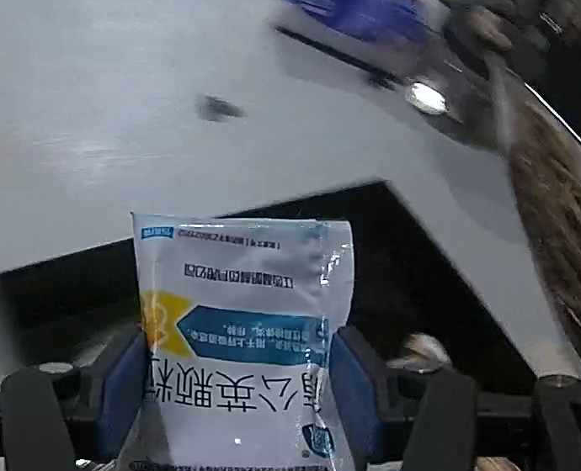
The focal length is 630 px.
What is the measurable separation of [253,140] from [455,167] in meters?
0.166

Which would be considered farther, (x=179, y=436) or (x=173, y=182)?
(x=173, y=182)

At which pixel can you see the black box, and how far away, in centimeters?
[419,246], 30.6 centimeters

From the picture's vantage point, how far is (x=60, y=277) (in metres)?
0.224

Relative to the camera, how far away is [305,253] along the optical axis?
0.537ft

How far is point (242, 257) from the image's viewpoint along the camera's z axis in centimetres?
15.8

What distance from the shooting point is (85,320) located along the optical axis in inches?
9.87

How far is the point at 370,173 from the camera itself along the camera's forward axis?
0.431m

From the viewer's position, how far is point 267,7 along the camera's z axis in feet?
1.732

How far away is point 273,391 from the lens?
0.144 metres

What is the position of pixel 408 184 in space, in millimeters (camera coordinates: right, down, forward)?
(84, -35, 440)

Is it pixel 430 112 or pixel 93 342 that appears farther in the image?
pixel 430 112

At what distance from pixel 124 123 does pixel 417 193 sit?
205 mm

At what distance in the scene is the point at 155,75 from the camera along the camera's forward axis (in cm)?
41.4

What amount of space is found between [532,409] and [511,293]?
0.332 m

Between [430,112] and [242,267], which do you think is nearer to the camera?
[242,267]

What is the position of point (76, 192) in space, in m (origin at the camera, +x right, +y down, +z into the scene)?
(-0.117, -0.023, 0.329)

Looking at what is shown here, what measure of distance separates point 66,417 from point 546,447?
7.3cm
